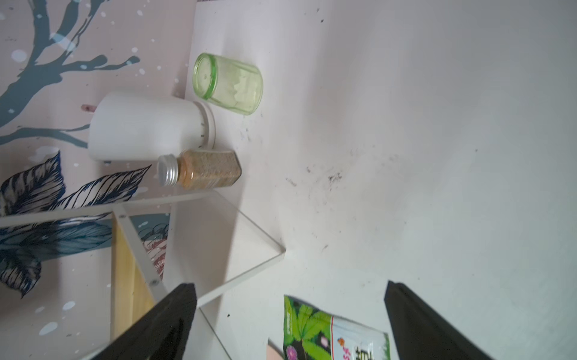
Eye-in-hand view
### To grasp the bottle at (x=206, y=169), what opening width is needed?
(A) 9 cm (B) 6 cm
(B)

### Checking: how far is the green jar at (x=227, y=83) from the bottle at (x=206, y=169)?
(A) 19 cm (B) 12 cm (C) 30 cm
(B)

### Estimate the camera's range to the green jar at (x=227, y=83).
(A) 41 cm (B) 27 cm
(B)

